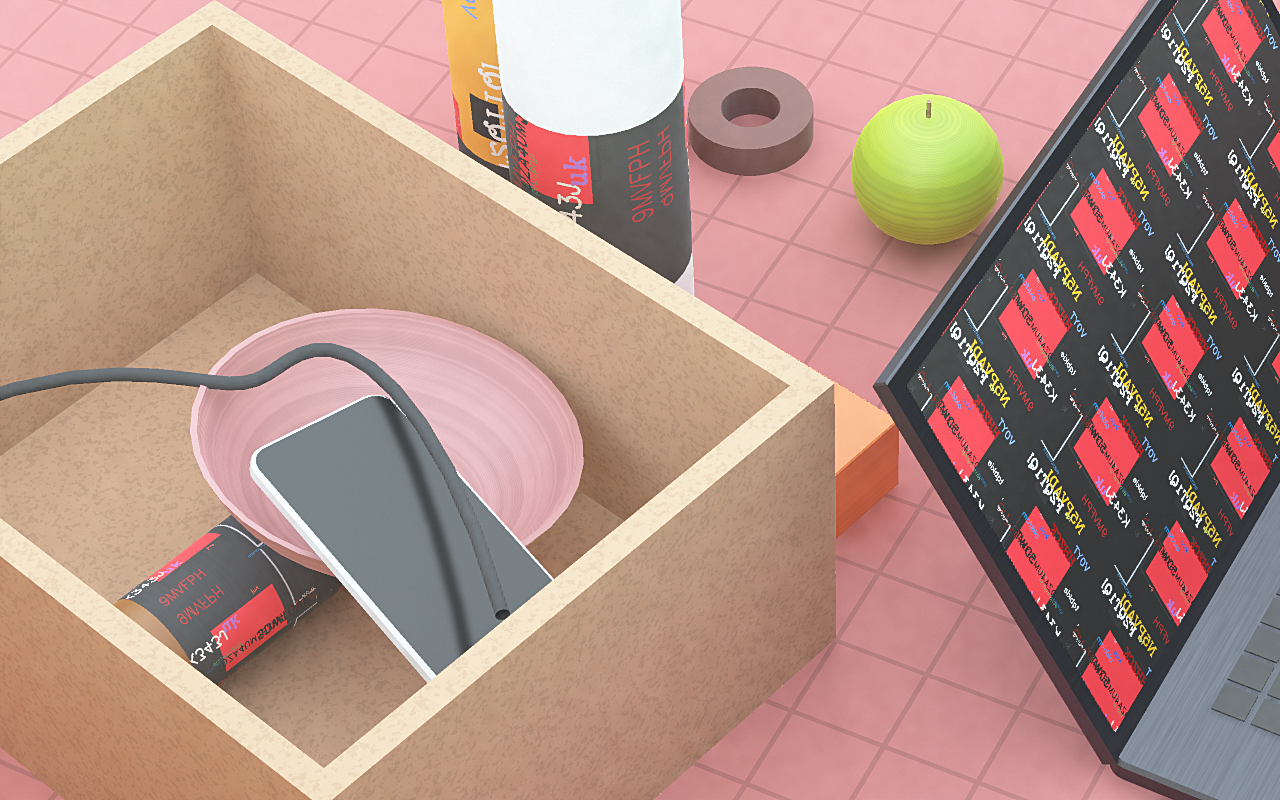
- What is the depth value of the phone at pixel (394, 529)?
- About 4.7 feet
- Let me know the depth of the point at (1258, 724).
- About 4.9 feet
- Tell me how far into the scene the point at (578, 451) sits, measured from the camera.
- About 5.0 feet
